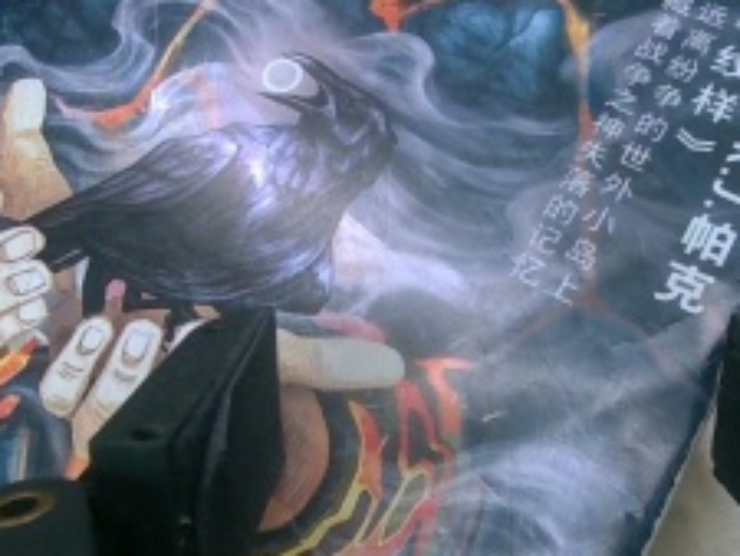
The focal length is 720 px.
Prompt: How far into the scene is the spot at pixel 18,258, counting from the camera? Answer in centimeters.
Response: 10.3

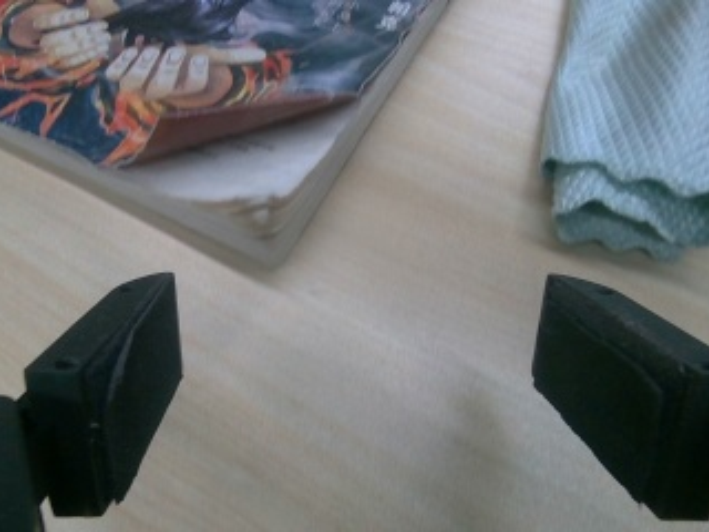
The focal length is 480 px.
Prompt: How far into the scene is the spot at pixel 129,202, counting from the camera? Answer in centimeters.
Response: 14.3

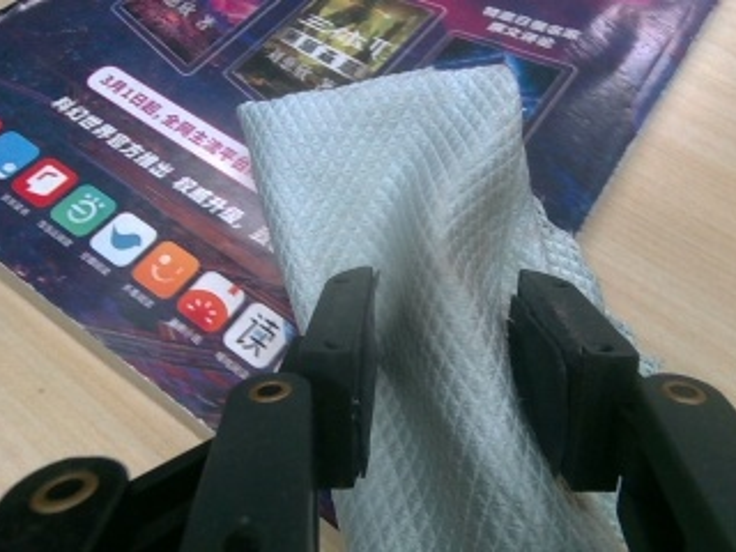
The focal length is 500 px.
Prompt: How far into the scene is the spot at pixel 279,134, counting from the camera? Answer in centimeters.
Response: 11.3

